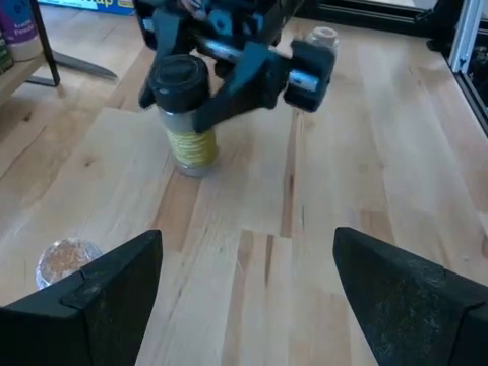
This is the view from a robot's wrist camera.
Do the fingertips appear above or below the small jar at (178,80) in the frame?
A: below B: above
A
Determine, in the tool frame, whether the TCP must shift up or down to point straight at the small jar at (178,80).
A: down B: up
B
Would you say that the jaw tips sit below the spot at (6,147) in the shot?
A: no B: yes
B
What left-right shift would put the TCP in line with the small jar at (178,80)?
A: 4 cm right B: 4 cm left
B
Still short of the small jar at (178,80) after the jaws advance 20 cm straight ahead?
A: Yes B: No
B
